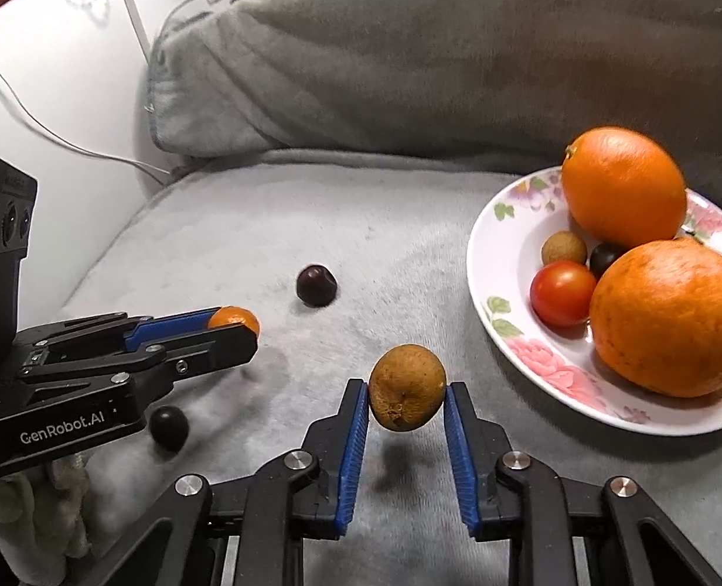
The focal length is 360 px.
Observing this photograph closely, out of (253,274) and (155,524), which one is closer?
(155,524)

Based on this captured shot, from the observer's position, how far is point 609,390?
11.1cm

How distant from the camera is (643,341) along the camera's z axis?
0.089 m

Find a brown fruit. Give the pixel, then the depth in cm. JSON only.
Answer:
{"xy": [407, 388], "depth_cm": 12.0}

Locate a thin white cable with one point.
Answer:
(36, 119)

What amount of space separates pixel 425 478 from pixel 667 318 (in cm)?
10.7

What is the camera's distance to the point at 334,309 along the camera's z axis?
206 mm

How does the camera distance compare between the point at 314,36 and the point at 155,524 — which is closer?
the point at 155,524

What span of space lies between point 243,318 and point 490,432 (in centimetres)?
12.5

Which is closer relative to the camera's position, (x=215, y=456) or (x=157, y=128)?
(x=215, y=456)

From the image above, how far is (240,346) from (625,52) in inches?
10.85

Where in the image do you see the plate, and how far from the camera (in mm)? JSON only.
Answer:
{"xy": [493, 306], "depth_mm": 147}

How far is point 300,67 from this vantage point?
265 mm

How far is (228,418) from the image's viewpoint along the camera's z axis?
0.570 ft

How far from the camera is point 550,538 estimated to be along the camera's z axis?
4.7cm

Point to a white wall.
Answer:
(48, 78)

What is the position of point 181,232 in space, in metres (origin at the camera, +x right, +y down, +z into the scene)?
(-0.184, -0.061, 0.333)

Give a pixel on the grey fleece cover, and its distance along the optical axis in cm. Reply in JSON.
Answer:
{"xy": [341, 259], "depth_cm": 23.4}

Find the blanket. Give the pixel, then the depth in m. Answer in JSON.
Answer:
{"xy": [224, 236], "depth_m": 0.301}

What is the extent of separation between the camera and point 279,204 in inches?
12.12

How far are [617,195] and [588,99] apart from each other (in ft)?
0.322

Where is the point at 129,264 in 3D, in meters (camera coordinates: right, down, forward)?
(-0.249, -0.031, 0.328)

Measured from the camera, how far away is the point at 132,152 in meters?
0.392
